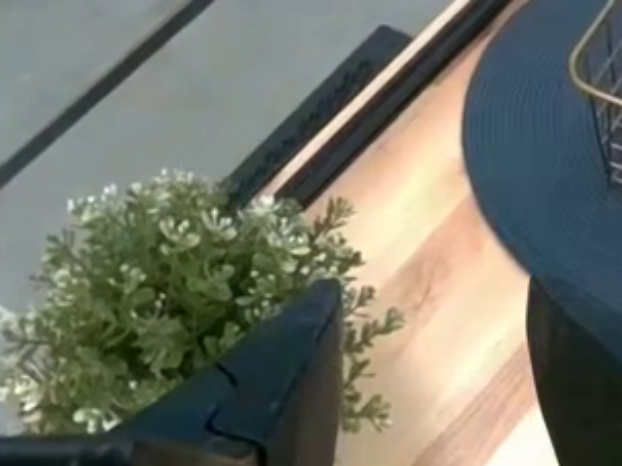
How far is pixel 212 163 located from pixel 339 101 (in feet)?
2.77

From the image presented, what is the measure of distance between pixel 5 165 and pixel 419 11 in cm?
125.3

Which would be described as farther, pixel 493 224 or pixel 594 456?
pixel 493 224

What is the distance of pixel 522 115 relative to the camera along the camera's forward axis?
50.8 cm

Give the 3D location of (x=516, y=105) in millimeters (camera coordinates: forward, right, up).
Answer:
(514, 164, 102)

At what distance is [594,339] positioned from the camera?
7.8 cm

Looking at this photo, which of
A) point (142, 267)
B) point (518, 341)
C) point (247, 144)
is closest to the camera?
point (142, 267)

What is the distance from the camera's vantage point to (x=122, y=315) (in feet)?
0.97

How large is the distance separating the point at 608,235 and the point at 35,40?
217.4 centimetres

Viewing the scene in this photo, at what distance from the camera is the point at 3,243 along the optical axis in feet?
6.00

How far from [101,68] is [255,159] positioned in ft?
4.31

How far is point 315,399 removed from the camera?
0.270ft

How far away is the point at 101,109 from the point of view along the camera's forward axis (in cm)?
195.5

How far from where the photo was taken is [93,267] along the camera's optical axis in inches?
11.90

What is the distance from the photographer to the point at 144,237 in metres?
0.30

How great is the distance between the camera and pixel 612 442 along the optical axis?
0.07 metres

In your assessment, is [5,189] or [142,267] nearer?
[142,267]

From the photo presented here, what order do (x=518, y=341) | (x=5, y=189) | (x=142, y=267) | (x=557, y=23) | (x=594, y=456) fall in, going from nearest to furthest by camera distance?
(x=594, y=456) → (x=142, y=267) → (x=518, y=341) → (x=557, y=23) → (x=5, y=189)

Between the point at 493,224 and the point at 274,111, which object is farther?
the point at 274,111

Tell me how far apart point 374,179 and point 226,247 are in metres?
0.25

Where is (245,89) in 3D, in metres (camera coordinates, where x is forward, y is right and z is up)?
(1.811, -0.175, 0.392)

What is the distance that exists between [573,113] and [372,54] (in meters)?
0.51

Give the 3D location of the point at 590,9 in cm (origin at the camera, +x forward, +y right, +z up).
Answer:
(53.7, 23.8, 19.1)
